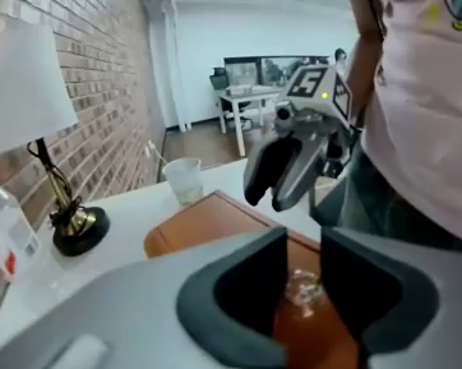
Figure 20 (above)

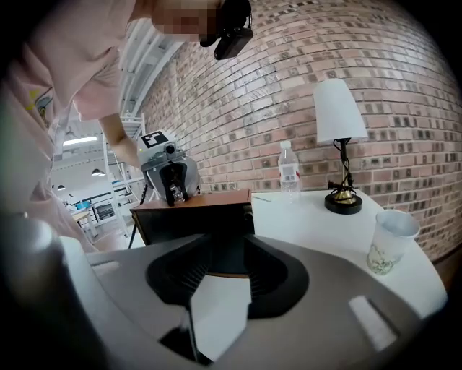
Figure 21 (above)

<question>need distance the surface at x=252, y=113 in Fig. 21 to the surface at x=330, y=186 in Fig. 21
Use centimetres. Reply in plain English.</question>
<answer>The distance from the surface at x=252, y=113 in Fig. 21 to the surface at x=330, y=186 in Fig. 21 is 47.7 centimeters.</answer>
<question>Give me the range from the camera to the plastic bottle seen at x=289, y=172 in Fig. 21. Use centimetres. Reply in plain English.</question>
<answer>The plastic bottle seen at x=289, y=172 in Fig. 21 sits 30.6 centimeters from the camera.</answer>
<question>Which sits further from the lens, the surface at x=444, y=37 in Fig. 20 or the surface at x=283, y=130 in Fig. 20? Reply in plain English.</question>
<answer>Comparing how far the surface at x=283, y=130 in Fig. 20 and the surface at x=444, y=37 in Fig. 20 are from the camera, the farther is the surface at x=283, y=130 in Fig. 20.</answer>
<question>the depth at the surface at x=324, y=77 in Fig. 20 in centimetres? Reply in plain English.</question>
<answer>The surface at x=324, y=77 in Fig. 20 lies at roughly 19.6 centimeters from the camera.</answer>
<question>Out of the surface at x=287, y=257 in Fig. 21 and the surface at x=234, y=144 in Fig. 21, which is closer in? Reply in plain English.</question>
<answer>Measured from the camera, the closer of the surface at x=287, y=257 in Fig. 21 and the surface at x=234, y=144 in Fig. 21 is the surface at x=287, y=257 in Fig. 21.</answer>
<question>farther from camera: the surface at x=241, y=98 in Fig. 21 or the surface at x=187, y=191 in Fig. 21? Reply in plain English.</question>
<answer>Of the surface at x=241, y=98 in Fig. 21 and the surface at x=187, y=191 in Fig. 21, the more distant from the viewpoint is the surface at x=241, y=98 in Fig. 21.</answer>
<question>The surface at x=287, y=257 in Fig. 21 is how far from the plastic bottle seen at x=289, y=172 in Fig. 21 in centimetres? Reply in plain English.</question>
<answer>The estimated distance from the surface at x=287, y=257 in Fig. 21 to the plastic bottle seen at x=289, y=172 in Fig. 21 is 29.9 centimeters.</answer>
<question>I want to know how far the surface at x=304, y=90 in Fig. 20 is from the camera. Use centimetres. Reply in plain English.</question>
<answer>The camera sees the surface at x=304, y=90 in Fig. 20 at a depth of 21.5 centimeters.</answer>
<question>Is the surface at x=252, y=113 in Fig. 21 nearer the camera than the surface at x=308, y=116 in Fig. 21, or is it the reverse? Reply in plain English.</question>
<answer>Comparing the surface at x=252, y=113 in Fig. 21 and the surface at x=308, y=116 in Fig. 21, the smaller distance from the camera belongs to the surface at x=308, y=116 in Fig. 21.</answer>
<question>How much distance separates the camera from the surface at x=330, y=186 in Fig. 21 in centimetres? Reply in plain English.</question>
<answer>Along the camera's viewing axis, the surface at x=330, y=186 in Fig. 21 is 27.4 centimeters out.</answer>
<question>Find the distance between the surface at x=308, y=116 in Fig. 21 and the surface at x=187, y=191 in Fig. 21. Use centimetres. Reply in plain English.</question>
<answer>A string stretched from the surface at x=308, y=116 in Fig. 21 to the surface at x=187, y=191 in Fig. 21 would measure 53.7 centimeters.</answer>
